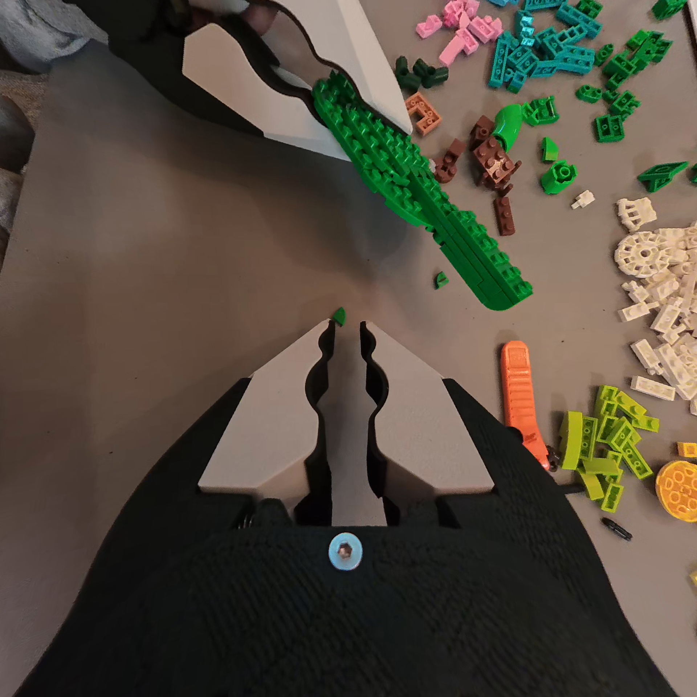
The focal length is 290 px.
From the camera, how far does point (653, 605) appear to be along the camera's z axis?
0.533 ft

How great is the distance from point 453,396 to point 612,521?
0.527 feet

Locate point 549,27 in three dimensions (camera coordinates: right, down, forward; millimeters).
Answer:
(136, -217, 198)

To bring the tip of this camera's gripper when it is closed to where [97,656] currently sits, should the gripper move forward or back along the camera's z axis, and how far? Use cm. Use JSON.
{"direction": "back", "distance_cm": 11.4}

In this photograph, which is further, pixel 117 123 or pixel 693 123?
pixel 693 123

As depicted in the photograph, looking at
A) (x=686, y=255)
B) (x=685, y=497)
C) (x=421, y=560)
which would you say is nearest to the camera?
(x=421, y=560)

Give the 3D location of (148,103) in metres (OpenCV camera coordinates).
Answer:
(-0.123, -0.150, 0.179)

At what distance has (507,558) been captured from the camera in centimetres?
4.9

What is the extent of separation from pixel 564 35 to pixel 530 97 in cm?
4.7

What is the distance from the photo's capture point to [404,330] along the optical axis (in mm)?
173

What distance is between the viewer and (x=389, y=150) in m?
0.128

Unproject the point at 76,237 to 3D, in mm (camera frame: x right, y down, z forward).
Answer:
(-155, -63, 167)

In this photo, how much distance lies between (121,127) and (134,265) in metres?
0.088

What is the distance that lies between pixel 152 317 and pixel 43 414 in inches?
2.89

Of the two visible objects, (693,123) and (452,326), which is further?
(693,123)

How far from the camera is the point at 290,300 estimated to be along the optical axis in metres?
0.171

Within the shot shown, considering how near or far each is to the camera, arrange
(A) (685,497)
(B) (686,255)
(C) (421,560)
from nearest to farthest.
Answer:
(C) (421,560)
(A) (685,497)
(B) (686,255)

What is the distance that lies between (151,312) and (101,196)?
0.249 feet

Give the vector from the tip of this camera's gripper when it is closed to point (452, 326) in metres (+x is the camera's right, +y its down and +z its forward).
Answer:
(0.062, 0.000, 0.022)

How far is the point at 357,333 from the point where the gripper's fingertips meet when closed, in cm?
1.9

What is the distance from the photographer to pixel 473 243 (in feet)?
0.405

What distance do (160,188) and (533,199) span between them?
231 mm

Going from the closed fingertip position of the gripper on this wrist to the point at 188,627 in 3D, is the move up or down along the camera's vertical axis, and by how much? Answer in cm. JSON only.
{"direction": "down", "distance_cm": 5.3}

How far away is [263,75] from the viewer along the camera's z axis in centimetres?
12.9

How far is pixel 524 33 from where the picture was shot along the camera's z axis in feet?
0.638

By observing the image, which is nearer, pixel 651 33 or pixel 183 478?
pixel 183 478

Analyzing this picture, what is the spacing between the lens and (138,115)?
177 mm
